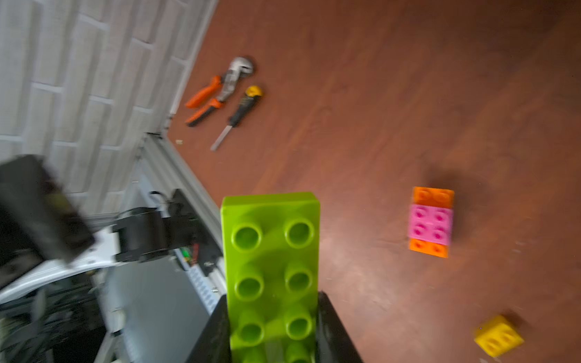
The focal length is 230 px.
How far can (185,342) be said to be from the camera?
1.717ft

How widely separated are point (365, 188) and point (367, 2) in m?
0.241

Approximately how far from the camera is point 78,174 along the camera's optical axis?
58.9cm

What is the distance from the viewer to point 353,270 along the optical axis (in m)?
0.333

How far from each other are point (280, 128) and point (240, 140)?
0.311 feet

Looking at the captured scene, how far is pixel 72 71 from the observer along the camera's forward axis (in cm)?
44.9

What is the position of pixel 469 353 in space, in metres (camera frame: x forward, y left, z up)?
(0.268, -0.191, -0.172)

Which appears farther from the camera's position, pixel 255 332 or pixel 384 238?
pixel 384 238

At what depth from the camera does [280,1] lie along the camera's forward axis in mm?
401

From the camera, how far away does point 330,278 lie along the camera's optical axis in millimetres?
352

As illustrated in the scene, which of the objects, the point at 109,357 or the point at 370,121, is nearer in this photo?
the point at 370,121

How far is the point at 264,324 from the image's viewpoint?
0.082 m

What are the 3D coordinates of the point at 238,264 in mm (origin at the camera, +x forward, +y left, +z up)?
(77, 18, -25)

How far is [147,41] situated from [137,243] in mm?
419

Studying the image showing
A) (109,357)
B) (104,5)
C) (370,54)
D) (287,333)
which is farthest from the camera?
(109,357)

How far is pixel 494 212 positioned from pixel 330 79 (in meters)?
0.250

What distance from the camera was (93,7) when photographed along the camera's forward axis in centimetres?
41.3

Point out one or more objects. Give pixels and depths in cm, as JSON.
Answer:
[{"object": "screwdriver", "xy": [239, 115], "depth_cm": 42.8}, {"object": "long lime-green lego brick", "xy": [272, 259], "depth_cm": 7.8}]
